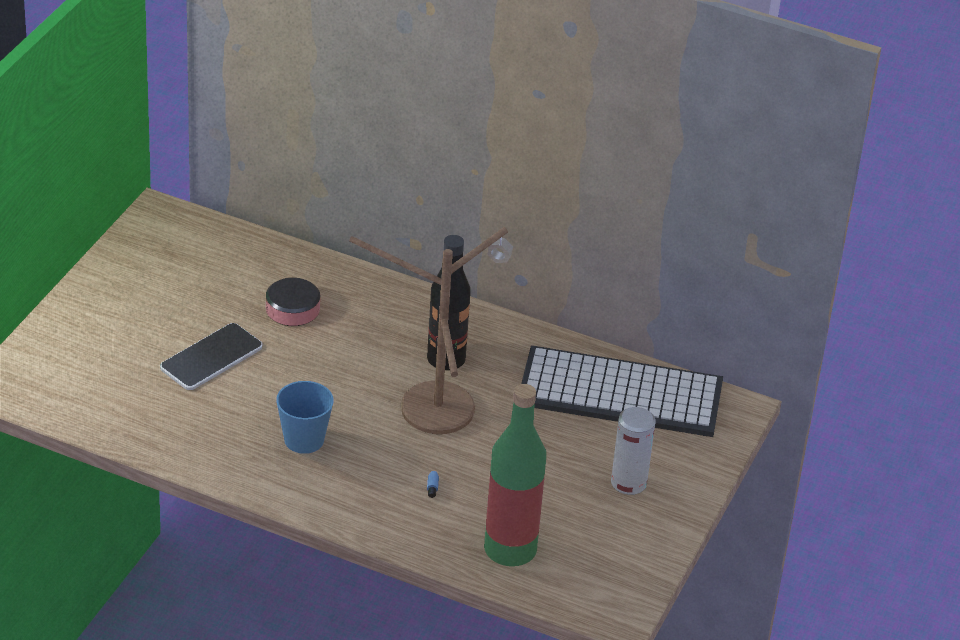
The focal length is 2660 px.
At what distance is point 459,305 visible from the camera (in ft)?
13.15

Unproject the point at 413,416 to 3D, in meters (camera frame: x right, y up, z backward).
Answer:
(-0.100, -0.144, -3.985)

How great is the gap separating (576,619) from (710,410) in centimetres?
47.7

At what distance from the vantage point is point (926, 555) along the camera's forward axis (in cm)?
500.2

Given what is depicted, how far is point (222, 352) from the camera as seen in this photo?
407.8cm

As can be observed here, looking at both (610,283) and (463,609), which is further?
(463,609)

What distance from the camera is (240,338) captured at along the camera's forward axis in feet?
13.47

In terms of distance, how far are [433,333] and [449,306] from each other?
6.8 cm

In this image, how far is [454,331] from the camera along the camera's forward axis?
403.9 cm

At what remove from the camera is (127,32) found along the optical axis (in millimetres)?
4142

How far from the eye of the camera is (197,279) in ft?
13.84

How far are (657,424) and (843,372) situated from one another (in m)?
1.46

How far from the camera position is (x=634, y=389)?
4.05 meters

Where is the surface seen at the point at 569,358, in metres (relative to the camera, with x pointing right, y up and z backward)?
(0.138, -0.059, -4.102)

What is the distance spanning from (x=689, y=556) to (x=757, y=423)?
31.2cm

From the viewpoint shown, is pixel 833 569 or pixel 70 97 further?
pixel 833 569

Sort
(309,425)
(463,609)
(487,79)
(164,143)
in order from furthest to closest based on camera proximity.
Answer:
1. (164,143)
2. (463,609)
3. (487,79)
4. (309,425)
